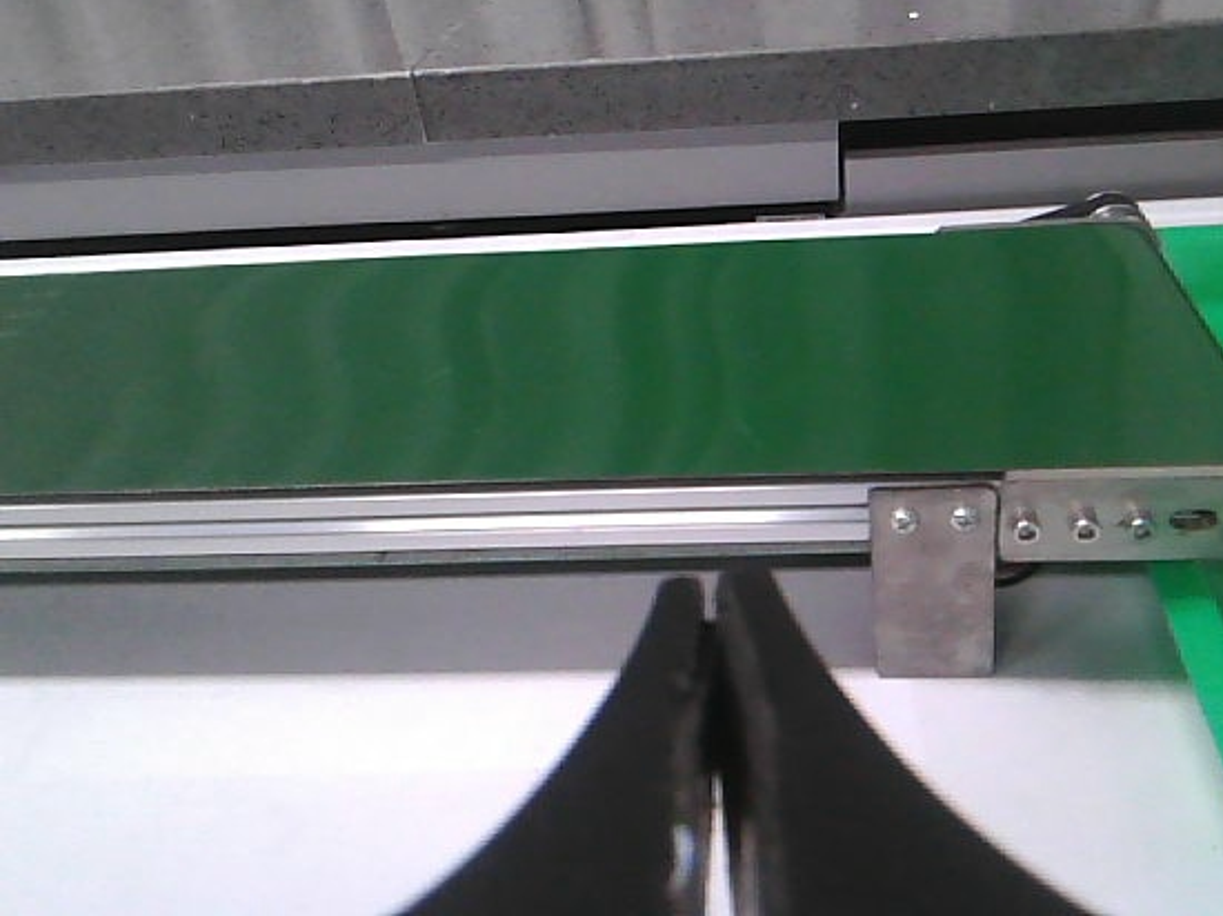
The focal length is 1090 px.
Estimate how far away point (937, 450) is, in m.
0.303
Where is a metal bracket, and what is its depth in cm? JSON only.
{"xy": [930, 532], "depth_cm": 29.7}
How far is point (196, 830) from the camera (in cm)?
30.8
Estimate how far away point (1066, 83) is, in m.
0.547
